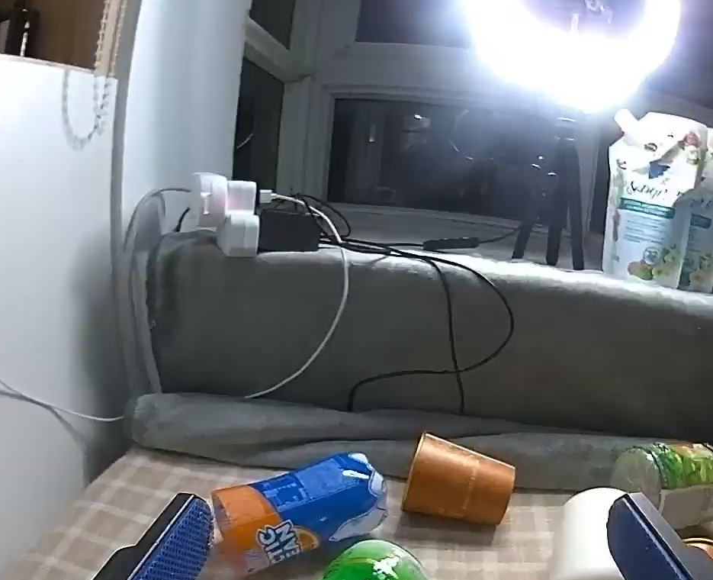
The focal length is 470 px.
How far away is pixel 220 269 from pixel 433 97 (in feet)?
2.779

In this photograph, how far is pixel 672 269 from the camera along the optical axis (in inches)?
18.68

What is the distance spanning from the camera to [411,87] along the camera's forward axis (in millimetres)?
1086

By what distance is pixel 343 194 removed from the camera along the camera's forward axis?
48.23 inches

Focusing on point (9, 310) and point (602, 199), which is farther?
point (602, 199)

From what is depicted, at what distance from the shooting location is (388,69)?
108.1 centimetres

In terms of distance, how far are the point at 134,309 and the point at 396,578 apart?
39.0 centimetres

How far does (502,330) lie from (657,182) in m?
0.293

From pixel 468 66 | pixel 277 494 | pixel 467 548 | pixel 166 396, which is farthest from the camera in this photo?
pixel 468 66

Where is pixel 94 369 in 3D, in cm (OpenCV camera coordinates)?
(-28.9, 7.6, 45.3)

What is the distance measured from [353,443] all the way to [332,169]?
3.009ft

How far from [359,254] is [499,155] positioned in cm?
84.1

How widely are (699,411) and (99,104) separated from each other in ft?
2.335

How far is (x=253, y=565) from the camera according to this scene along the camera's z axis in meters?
0.265

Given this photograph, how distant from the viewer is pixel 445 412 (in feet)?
1.438

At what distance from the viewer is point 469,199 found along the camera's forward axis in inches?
46.27

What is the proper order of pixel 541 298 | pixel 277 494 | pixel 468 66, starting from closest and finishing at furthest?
pixel 277 494, pixel 541 298, pixel 468 66

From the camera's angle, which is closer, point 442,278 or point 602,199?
point 442,278

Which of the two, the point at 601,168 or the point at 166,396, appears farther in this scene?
the point at 601,168

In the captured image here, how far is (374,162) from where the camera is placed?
3.926 feet

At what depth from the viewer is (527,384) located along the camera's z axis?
420 millimetres

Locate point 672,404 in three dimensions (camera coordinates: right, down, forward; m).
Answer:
(0.326, 0.110, 0.396)

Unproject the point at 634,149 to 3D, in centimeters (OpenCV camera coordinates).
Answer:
(33.6, -18.8, 49.4)
